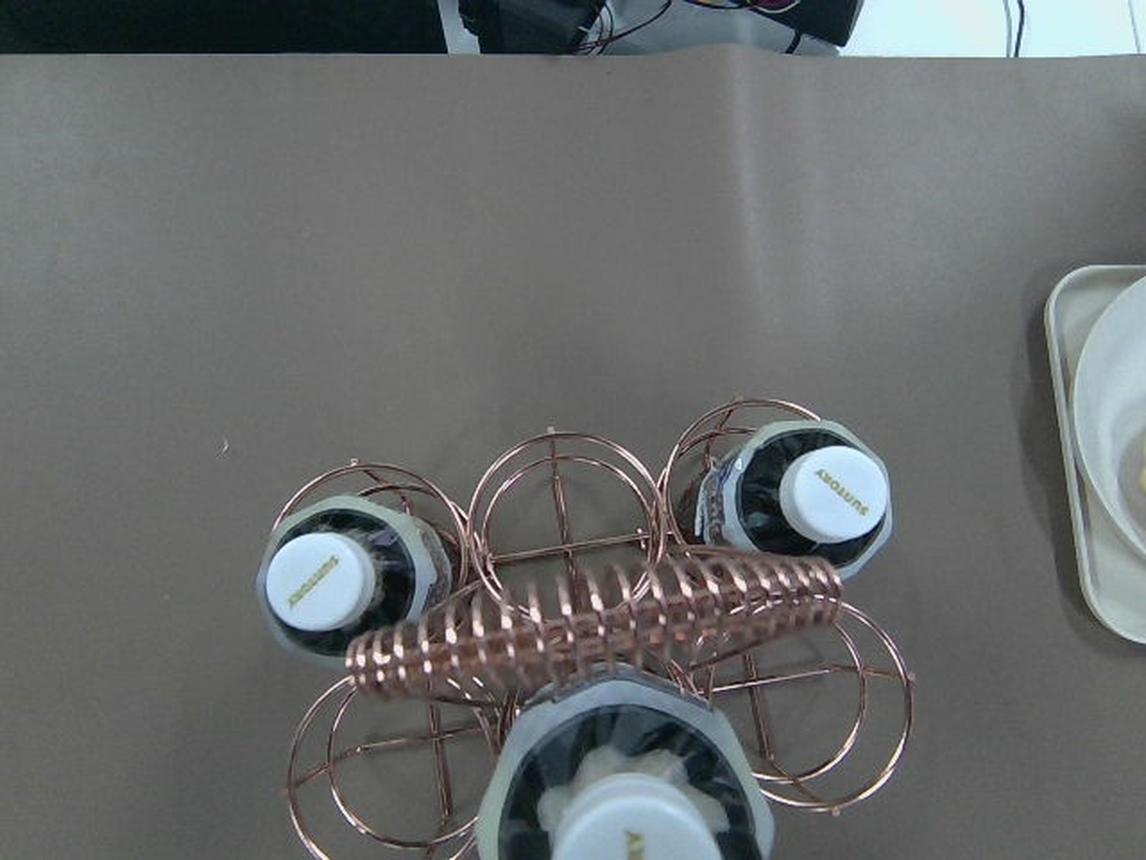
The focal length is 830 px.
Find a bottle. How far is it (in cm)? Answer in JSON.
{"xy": [351, 565], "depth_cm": 24.8}
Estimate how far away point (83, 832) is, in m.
0.429
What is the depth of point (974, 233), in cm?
50.9
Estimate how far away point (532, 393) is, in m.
0.485
